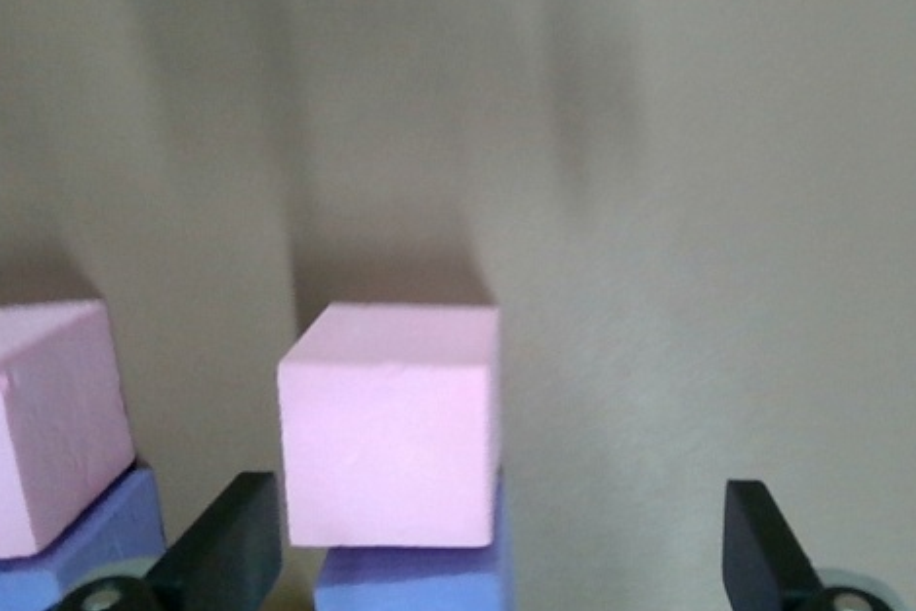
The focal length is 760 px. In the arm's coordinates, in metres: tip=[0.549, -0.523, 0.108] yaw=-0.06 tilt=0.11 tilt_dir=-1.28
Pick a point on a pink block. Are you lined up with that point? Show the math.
Pink block: at (389, 426)
Going straight down, the gripper lands at: (511, 342)
Gap right in the image ≈ -0.032 m
Gap up in the image ≈ 0.001 m
Image right, in the arm's axes = (cos(yaw), sin(yaw)) = (cos(-0.06), sin(-0.06)) = (0.998, -0.060)
Image up, in the arm's axes = (-sin(yaw), cos(yaw)) = (0.060, 0.998)
Move = gap right × image right + gap up × image up = -0.032 × (0.998, -0.060) + 0.001 × (0.060, 0.998) = (-0.032, 0.003) m
Target = tip + move = (0.549, -0.523) + (-0.032, 0.003) = (0.517, -0.520) m
Length of the move = √((-0.032)² + 0.003²) = 0.032 m
Lined up (within 0.02 m)? 0.032 ≥ 0.02, so no
